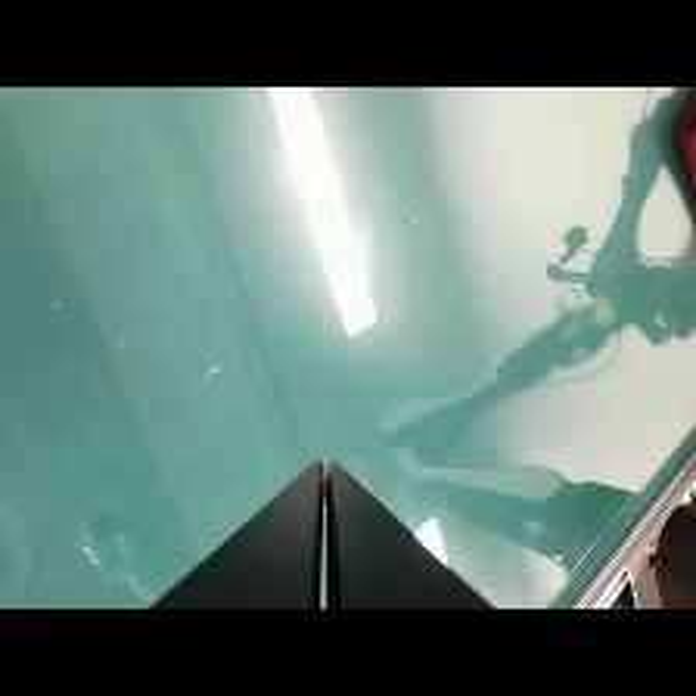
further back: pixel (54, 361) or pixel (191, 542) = pixel (191, 542)
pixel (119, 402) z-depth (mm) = 349
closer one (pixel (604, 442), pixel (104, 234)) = pixel (104, 234)
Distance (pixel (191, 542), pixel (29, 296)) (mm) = 149
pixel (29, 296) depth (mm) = 317
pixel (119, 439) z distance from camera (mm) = 352
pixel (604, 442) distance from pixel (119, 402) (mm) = 451
